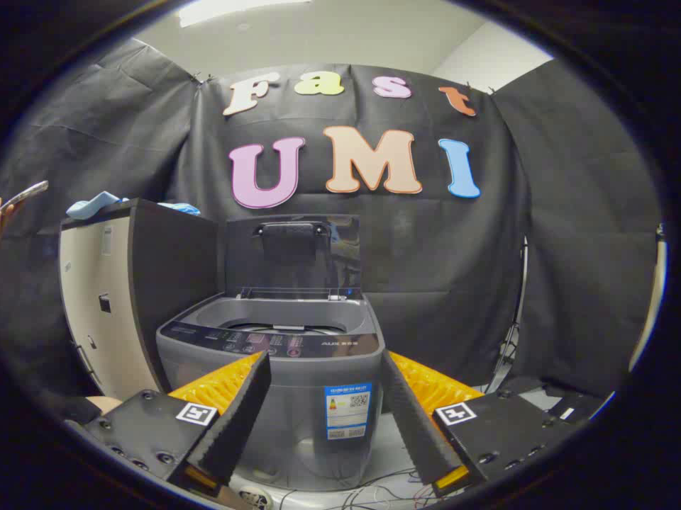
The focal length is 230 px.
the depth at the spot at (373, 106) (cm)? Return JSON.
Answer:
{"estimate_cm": 77.5}
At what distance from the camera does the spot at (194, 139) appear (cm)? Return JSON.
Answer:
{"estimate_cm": 72.5}
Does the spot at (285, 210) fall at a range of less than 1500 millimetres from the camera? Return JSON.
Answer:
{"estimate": true}
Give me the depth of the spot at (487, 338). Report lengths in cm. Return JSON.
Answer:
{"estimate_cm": 74.7}
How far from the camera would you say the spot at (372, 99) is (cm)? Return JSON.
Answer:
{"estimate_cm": 77.8}
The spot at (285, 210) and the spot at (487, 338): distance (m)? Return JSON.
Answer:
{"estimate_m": 0.953}
